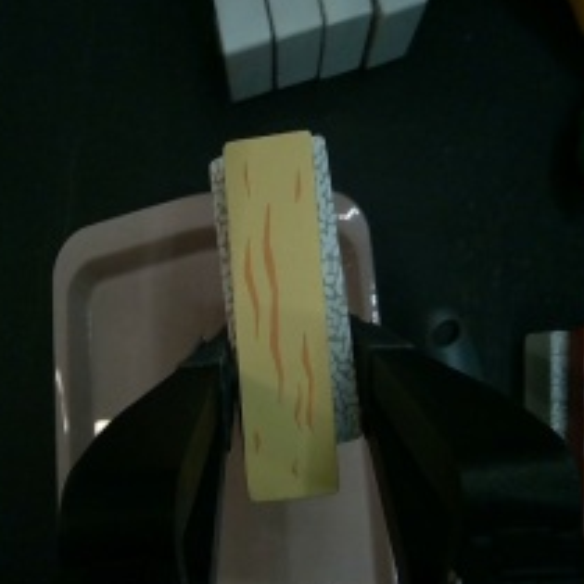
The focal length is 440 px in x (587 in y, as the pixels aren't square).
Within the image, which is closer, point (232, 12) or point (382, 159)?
point (232, 12)

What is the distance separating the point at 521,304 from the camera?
20.8cm

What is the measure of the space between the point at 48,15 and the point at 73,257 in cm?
9.8

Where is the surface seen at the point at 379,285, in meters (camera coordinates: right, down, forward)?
(0.040, -0.002, 0.203)

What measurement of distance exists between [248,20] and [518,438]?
0.15 m

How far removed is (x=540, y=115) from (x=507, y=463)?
19.3 centimetres

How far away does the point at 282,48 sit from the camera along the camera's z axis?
18.5cm

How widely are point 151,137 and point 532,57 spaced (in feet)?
0.63

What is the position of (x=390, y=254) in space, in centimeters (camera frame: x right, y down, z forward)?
(4.6, -1.3, 20.6)

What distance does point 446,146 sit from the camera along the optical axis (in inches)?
8.48

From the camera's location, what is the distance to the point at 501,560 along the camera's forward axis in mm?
71

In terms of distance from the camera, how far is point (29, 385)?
185 mm

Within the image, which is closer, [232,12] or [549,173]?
[232,12]

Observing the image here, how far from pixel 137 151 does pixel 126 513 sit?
0.526 ft

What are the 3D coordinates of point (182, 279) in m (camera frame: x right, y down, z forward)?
(-0.050, -0.004, 0.196)

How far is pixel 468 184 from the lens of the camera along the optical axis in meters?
0.21

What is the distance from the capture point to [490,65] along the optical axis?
0.22 meters

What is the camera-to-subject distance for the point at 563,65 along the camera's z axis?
22.6 cm

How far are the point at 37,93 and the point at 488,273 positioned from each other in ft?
0.73

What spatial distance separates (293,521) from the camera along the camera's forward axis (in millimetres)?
187
